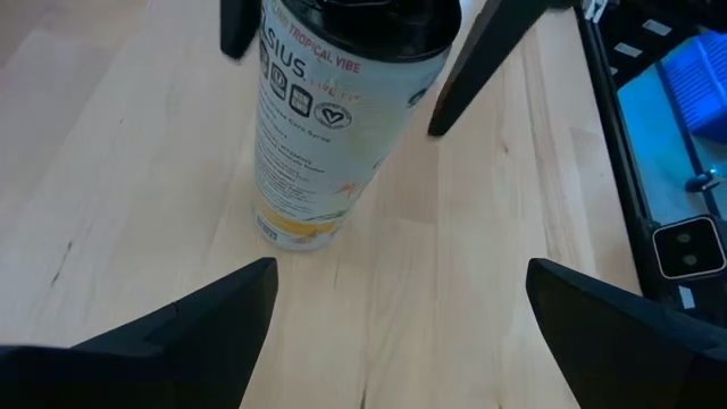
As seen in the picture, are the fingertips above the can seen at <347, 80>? no
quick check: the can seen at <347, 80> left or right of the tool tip left
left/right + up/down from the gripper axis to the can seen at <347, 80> left 1.5 cm, up 5.4 cm
